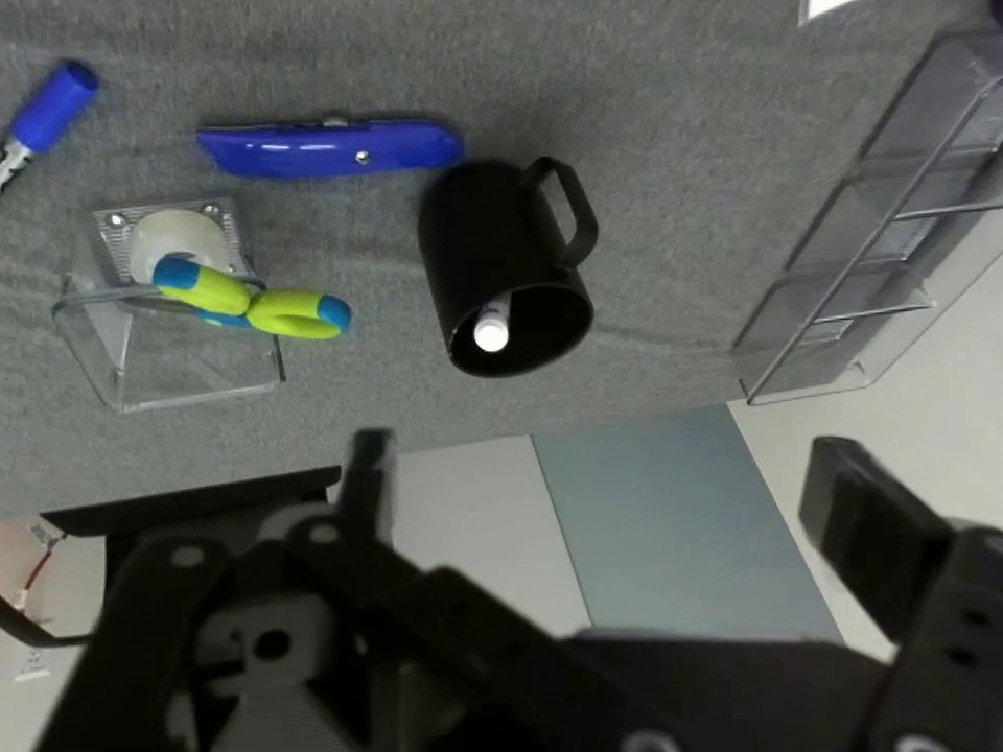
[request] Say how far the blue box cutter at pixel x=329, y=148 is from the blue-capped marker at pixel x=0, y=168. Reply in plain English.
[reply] Roughly 6.2 inches in a straight line.
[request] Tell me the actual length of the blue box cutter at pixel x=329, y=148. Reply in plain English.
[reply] About 5.4 inches, I think.
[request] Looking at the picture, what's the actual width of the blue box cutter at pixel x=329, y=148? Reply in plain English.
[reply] About 1.2 inches across.
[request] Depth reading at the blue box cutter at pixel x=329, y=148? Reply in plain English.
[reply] Roughly 16.0 inches.
